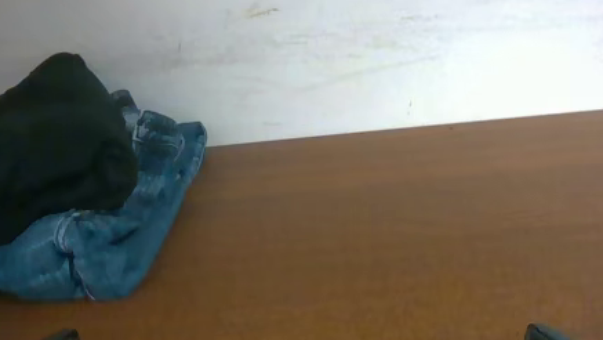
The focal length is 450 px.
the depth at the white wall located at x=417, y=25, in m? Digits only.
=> 0.567
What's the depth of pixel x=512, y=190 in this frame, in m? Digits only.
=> 0.460
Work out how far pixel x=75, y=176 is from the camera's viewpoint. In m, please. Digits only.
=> 0.371
